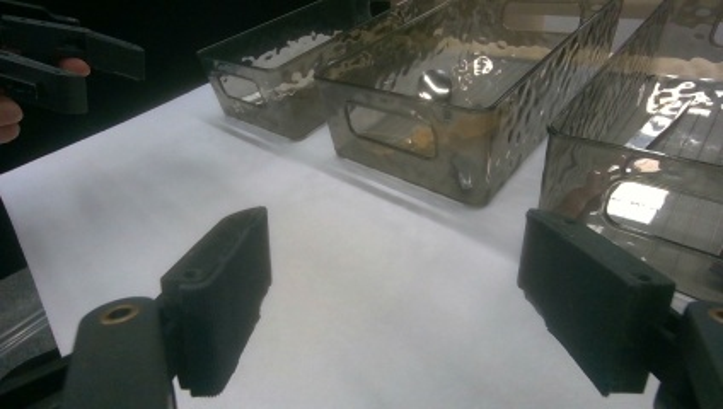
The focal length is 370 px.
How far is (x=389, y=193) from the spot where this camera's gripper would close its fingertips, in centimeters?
17.8

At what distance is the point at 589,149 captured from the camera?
17.3 centimetres

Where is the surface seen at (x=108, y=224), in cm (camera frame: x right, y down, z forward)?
(-22.3, 1.7, 32.5)

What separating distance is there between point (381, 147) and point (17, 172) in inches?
17.39

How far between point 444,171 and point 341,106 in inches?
3.83

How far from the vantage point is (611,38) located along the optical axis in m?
0.346

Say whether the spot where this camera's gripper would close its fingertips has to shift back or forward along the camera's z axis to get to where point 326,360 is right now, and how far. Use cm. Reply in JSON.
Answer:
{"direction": "forward", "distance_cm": 8.1}

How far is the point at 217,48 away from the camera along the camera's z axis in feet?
1.371

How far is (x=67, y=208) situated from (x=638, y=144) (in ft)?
1.653

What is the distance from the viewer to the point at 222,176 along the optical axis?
0.351 m

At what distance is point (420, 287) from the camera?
0.219 metres

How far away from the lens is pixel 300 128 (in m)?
0.371

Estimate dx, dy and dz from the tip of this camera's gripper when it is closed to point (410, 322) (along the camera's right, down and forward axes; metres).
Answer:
(0.018, 0.058, 0.090)

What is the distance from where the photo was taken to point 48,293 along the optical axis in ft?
0.889

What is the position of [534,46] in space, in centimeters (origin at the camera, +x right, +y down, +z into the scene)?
(19.6, -17.8, 41.5)

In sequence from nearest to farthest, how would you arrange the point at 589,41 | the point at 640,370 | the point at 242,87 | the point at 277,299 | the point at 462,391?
the point at 640,370 < the point at 462,391 < the point at 277,299 < the point at 589,41 < the point at 242,87

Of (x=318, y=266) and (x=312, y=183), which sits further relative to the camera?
(x=312, y=183)

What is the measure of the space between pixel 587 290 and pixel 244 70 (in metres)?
0.355

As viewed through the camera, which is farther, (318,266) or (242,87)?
(242,87)

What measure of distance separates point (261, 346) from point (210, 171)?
0.213 m

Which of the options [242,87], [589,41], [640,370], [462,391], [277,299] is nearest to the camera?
[640,370]

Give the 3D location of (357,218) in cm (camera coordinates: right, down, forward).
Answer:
(-0.3, 1.0, 27.4)

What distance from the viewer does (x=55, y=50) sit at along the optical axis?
0.258 m

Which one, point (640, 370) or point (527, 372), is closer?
point (640, 370)

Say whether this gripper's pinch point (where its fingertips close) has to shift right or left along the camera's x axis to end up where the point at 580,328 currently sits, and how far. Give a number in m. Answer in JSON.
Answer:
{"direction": "right", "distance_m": 0.036}

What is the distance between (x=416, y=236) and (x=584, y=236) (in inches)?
6.73

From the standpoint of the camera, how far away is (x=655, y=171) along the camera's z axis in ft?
0.522
